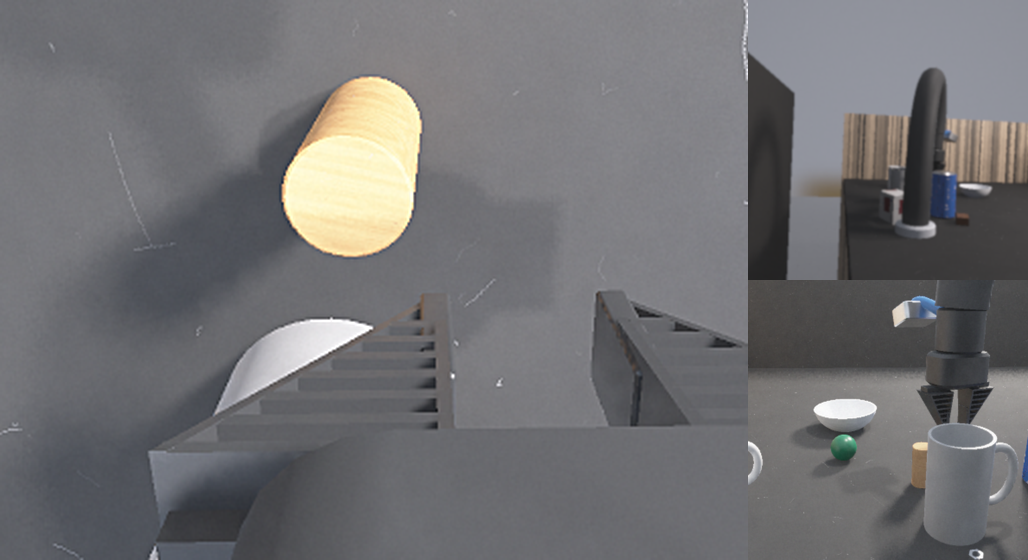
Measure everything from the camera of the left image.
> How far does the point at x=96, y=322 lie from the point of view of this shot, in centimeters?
Approximately 24.6 centimeters
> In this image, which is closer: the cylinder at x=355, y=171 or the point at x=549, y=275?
The cylinder at x=355, y=171
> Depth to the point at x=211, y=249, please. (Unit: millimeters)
Approximately 231 millimeters
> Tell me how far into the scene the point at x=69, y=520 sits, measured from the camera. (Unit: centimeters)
Approximately 28.4 centimeters
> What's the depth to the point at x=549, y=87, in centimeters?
Approximately 20.0 centimeters
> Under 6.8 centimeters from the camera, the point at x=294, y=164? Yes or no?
No
